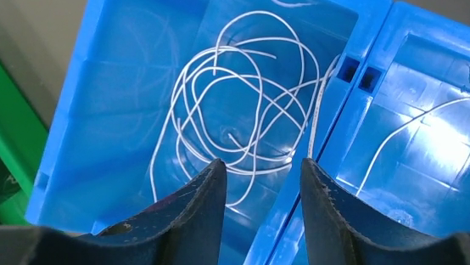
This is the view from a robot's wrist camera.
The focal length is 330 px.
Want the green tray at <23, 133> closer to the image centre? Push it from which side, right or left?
Left.
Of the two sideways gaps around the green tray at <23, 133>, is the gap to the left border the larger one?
No.
